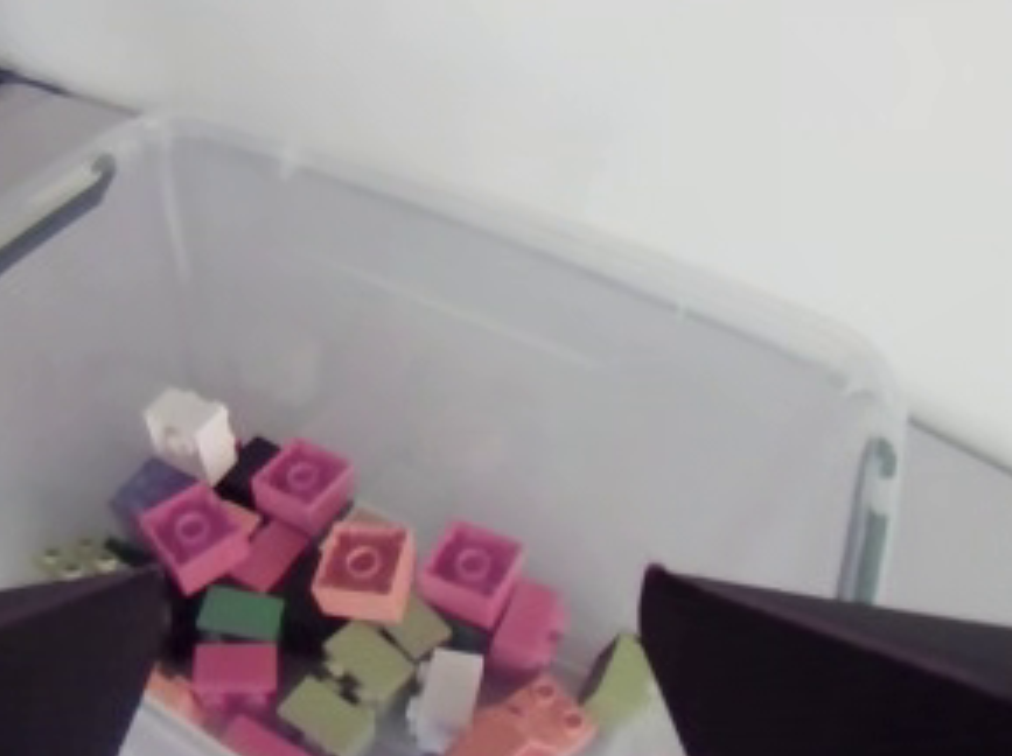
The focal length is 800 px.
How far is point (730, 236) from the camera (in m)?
0.447
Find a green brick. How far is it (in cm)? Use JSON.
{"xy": [316, 708], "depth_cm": 27.1}
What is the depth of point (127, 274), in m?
0.298
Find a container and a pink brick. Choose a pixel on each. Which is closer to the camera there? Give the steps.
Container: pixel (565, 393), depth ≈ 26.3 cm
Pink brick: pixel (470, 575), depth ≈ 30.0 cm
Depths: 26.3 < 30.0
Answer: container
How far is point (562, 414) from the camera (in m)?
0.269
